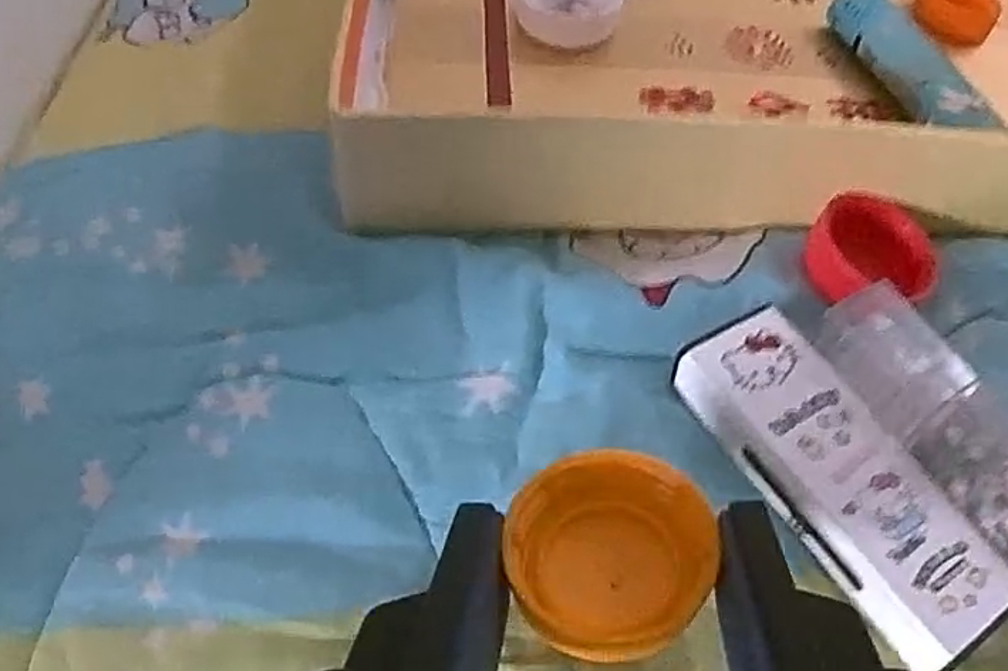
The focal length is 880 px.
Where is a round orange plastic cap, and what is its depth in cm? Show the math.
Pixel: (613, 572)
Edges: (610, 449), (610, 664)
Size in the image = 664 − 449 = 215 px
Actual size ≈ 3.1 cm
Depth = focal length × actual size / size in the image = 880 × 3.1 / 215 = 12.7 cm
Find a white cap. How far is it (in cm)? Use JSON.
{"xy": [573, 3], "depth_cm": 24.2}
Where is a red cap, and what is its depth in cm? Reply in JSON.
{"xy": [872, 249], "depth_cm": 19.5}
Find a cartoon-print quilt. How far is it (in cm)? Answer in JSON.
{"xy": [229, 334], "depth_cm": 16.2}
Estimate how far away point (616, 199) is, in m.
0.184
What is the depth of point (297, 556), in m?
0.135
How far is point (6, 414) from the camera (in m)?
0.142
